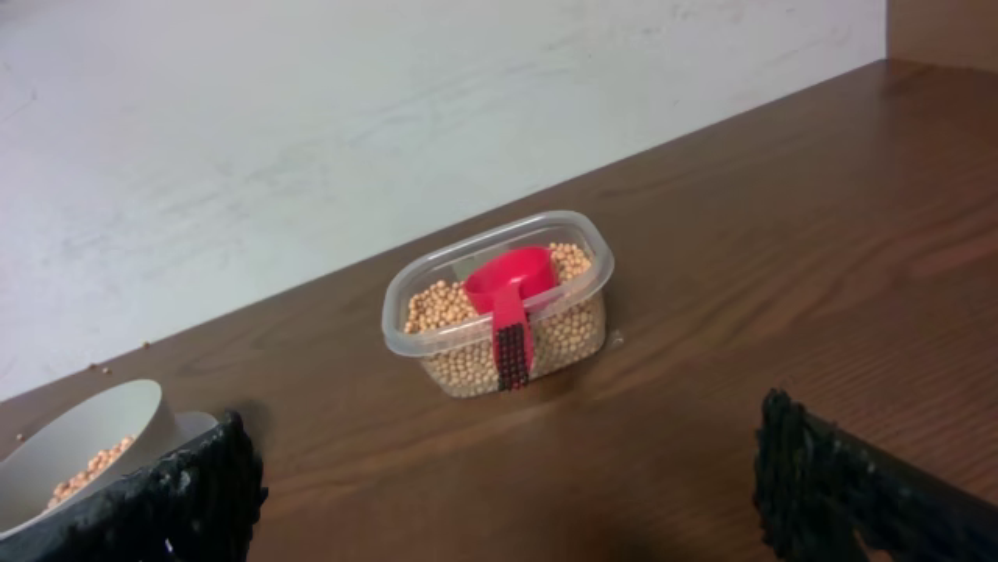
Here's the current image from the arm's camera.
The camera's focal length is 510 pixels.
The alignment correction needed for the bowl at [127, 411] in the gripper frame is 27 cm to the left and 17 cm down.
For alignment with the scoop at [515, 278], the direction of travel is right.
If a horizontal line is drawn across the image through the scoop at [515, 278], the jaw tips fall below it.
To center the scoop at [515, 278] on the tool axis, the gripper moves 1 cm to the right and 7 cm down.
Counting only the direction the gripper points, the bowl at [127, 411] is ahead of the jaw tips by 22 cm.
